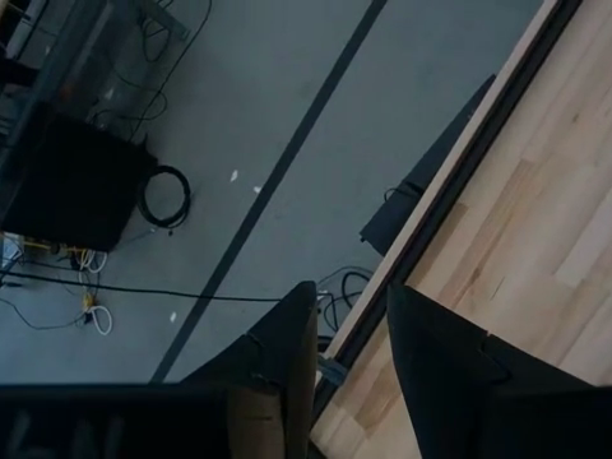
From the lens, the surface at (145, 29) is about 2.77m away.
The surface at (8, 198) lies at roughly 1.87m from the camera.
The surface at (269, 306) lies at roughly 1.67m from the camera.
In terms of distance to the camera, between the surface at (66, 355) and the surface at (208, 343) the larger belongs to the surface at (66, 355).
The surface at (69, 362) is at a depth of 2.30m.
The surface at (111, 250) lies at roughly 2.31m from the camera.
